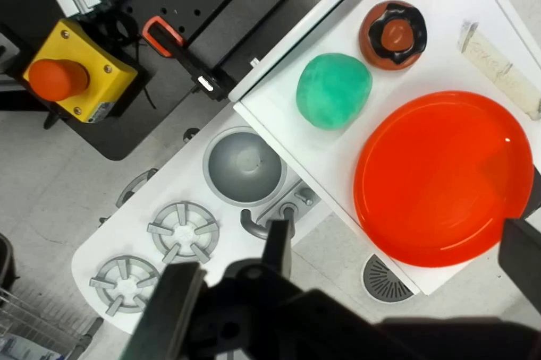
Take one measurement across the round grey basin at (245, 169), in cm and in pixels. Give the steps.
Physical size ≈ 16.4 cm
Edges: (212, 139), (270, 199)
Size in the image = √((270 - 212)² + (199 - 139)²) = 83 px
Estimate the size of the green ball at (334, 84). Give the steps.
Physical size ≈ 6.5 cm
Edges: (314, 126), (349, 56)
Size in the image = √((349 - 314)² + (126 - 56)²) = 78 px
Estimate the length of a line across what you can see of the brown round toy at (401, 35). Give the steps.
Physical size ≈ 6.0 cm
Edges: (358, 35), (427, 35)
Size in the image = 427 - 358 = 69 px
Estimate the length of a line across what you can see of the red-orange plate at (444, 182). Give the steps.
Physical size ≈ 18.3 cm
Edges: (382, 249), (503, 108)
Size in the image = √((503 - 382)² + (249 - 108)²) = 186 px
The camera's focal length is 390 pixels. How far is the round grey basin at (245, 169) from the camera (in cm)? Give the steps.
Distance from the camera = focal length × physical size / size in the image = 390 × 16.4 / 83 = 77.1 cm
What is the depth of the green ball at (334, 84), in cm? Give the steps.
Distance from the camera = focal length × physical size / size in the image = 390 × 6.5 / 78 = 32.5 cm
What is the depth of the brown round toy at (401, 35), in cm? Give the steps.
Distance from the camera = focal length × physical size / size in the image = 390 × 6.0 / 69 = 33.9 cm
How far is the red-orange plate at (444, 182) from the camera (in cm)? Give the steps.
Distance from the camera = focal length × physical size / size in the image = 390 × 18.3 / 186 = 38.4 cm
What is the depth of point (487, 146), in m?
0.397
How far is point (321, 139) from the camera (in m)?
0.388
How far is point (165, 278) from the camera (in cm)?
10.9
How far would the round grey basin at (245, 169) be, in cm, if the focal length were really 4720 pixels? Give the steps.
Distance from the camera = focal length × physical size / size in the image = 4720 × 16.4 / 83 = 932.6 cm
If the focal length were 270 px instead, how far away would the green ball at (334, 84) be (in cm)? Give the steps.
Distance from the camera = focal length × physical size / size in the image = 270 × 6.5 / 78 = 22.5 cm
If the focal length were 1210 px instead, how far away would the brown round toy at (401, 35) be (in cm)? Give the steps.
Distance from the camera = focal length × physical size / size in the image = 1210 × 6.0 / 69 = 105.2 cm
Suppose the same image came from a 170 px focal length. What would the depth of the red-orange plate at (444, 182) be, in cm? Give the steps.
Distance from the camera = focal length × physical size / size in the image = 170 × 18.3 / 186 = 16.7 cm
